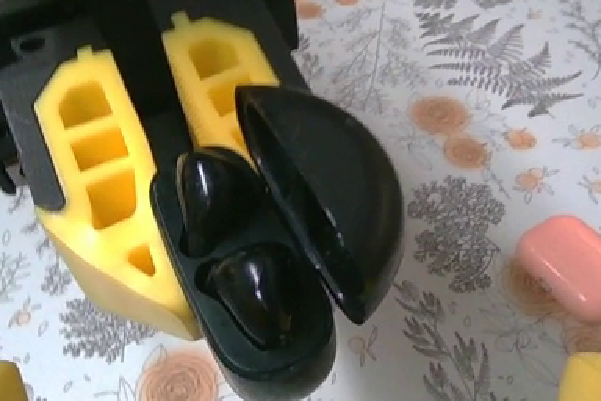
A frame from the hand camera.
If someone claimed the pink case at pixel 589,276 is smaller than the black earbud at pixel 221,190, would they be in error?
yes

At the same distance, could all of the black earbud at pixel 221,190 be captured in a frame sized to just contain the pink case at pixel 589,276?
yes

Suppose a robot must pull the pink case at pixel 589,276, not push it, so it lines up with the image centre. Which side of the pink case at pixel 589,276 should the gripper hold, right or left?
left

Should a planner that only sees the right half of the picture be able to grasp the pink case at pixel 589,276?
yes

